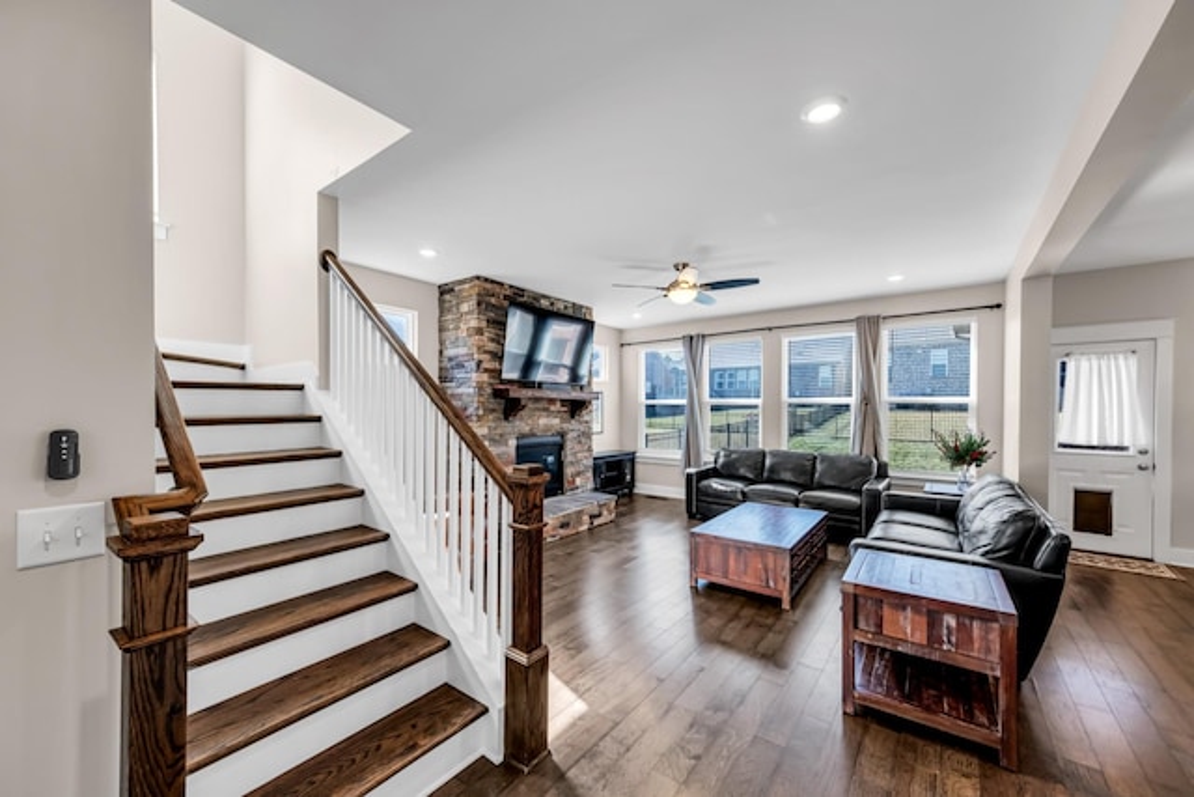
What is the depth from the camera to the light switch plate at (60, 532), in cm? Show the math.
Opposite edges: (16, 540), (105, 530)
Actual size across the view ≈ 21.2 cm
Size in pixels = √((105 − 16)² + (540 − 530)²) = 90 px
Focal length ≈ 480 px
Depth = focal length × actual size ÷ size in pixels = 480 × 21.2 ÷ 90 = 113.1 cm
